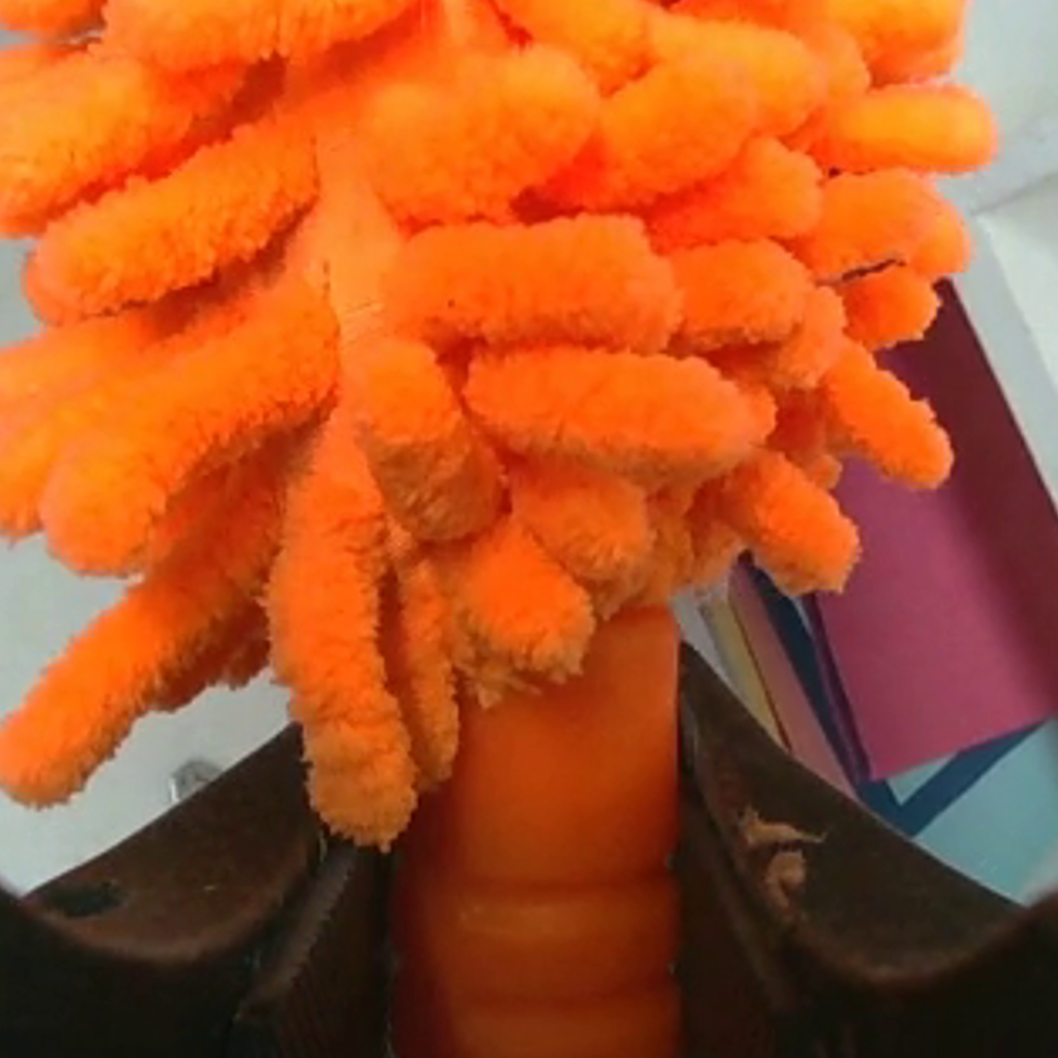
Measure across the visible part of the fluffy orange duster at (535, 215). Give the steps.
Physical size ≈ 7.5 cm
Edges: (29, 278), (982, 161)
Size in pixels = √((982 - 29)² + (278 - 161)²) = 960 px
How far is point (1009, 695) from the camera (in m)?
0.394
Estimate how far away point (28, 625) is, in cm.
38.4
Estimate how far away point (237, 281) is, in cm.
9.5
